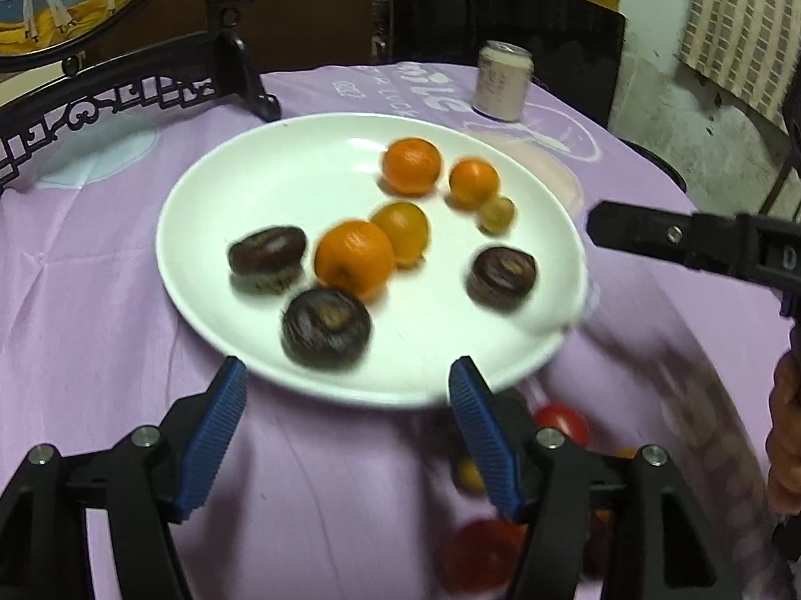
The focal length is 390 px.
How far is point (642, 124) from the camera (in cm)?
114.0
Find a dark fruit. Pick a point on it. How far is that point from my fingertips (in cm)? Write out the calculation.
Where the fingertips would meet: at (345, 362), depth ~ 13.1 cm
Dark fruit: at (327, 327), depth ~ 16.3 cm
Forward = object depth - fingertip depth = 16.3 - 13.1 = 3.2 cm
Right of the fingertips ~ -0.8 cm
Down from the fingertips ~ -0.7 cm
Total distance = sqrt(forward**2 + right**2 + down**2) = sqrt(3.2**2 + (-0.8)**2 + (-0.7)**2) = 3.4 cm
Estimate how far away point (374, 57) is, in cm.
101.8
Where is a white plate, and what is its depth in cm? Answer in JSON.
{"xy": [306, 171], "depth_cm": 28.8}
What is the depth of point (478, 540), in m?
0.10
